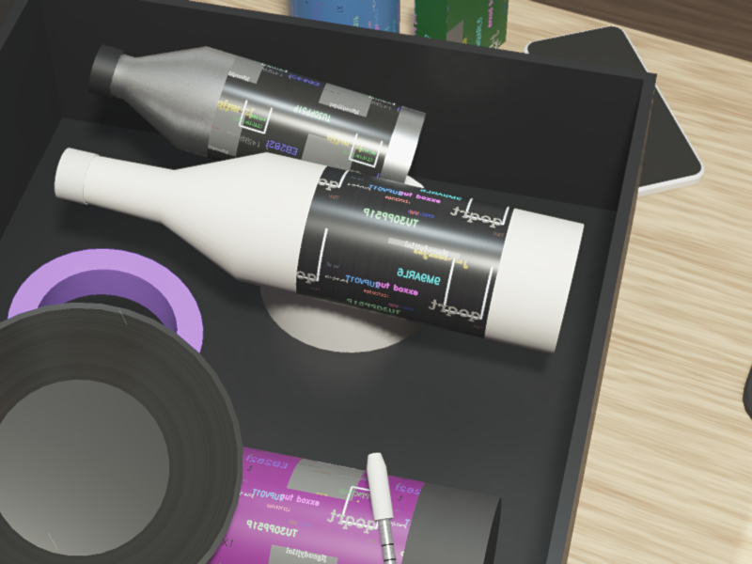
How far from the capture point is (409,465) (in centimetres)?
102.1

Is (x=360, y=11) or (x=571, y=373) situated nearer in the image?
(x=571, y=373)

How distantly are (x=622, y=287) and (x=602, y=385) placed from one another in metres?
0.080

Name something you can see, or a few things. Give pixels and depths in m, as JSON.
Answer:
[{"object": "plug", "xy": [382, 504], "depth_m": 0.883}]

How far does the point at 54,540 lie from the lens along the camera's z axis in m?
0.881

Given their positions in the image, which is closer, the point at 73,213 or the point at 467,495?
the point at 467,495

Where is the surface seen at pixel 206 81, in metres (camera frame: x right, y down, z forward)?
(-0.100, -0.118, 1.038)

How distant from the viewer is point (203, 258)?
1.125 metres

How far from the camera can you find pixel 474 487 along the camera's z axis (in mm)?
1011

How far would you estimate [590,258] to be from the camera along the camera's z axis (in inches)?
44.29

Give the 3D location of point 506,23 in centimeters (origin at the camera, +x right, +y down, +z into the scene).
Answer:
(9.2, -18.3, 124.8)

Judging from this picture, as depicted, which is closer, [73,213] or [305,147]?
[305,147]

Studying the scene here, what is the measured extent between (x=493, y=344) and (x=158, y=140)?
0.281m

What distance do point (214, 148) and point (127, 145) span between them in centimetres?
15.9

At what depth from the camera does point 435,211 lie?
98.4 centimetres

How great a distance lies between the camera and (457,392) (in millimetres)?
1055

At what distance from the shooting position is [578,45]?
1249 millimetres

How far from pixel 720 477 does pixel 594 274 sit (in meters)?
0.165
